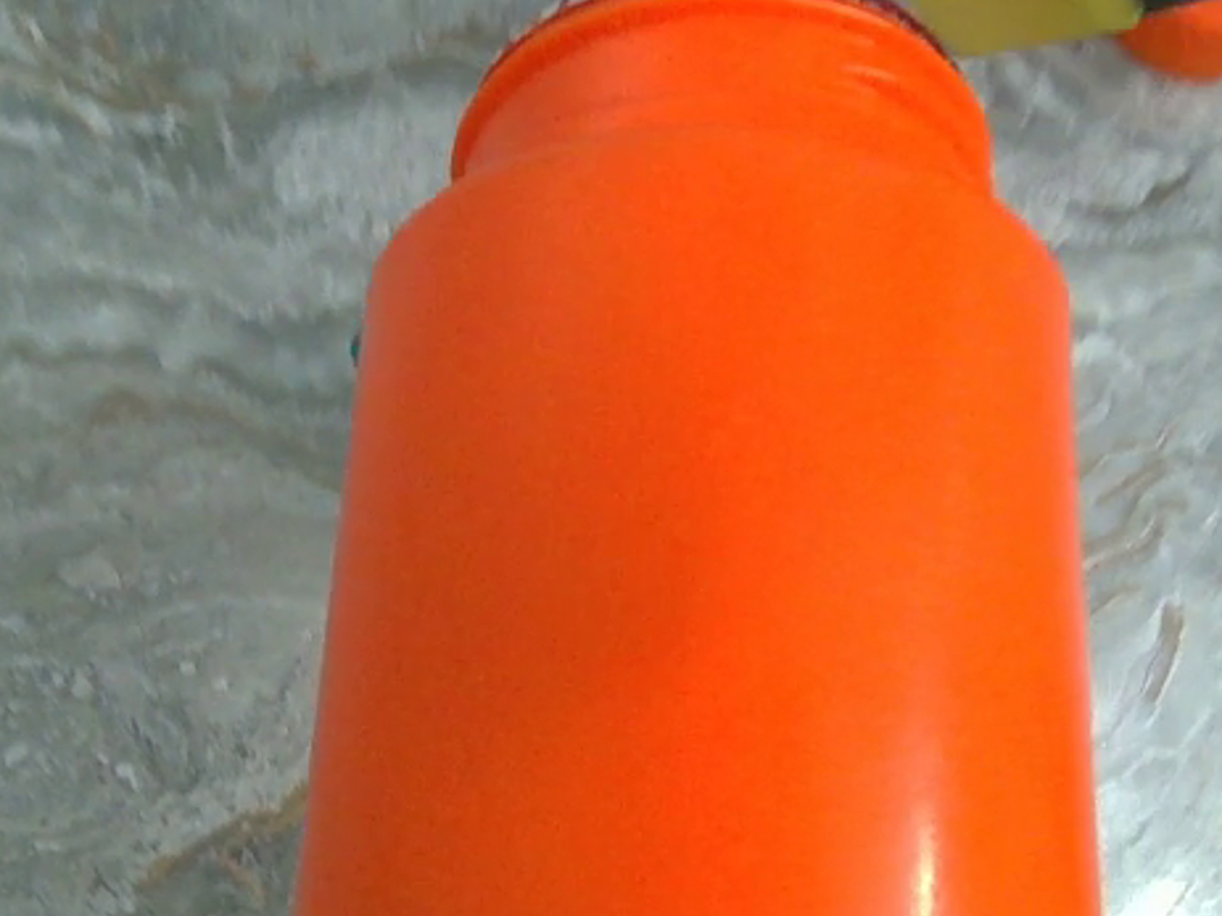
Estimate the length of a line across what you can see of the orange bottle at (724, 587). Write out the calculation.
True span ~ 4.6 cm
Opposite edges: (333, 587), (1080, 587)
Apparent span = 1080 - 333 = 747 px
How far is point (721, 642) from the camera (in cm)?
5.1
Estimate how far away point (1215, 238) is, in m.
0.26
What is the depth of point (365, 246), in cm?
22.2
